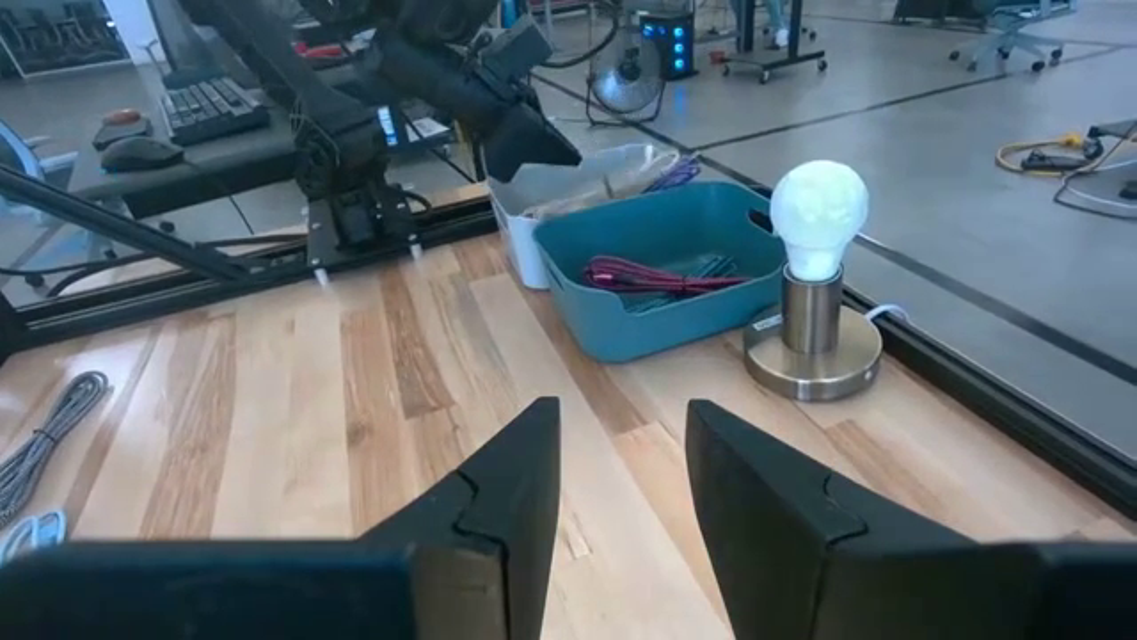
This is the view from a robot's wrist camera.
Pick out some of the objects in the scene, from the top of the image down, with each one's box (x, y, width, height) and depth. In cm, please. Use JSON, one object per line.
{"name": "black fan", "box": [586, 14, 80, 112], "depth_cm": 354.9}
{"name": "black keyboard", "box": [162, 78, 108, 68], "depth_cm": 95.9}
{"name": "black computer mouse", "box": [101, 137, 84, 35], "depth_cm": 82.8}
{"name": "lamp with white bulb", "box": [744, 160, 139, 242], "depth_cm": 41.1}
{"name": "teal plastic bin", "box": [535, 183, 250, 180], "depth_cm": 55.8}
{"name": "maroon cable bundle", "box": [584, 256, 164, 39], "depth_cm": 50.6}
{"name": "light blue cable bundle", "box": [0, 510, 68, 55], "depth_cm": 37.2}

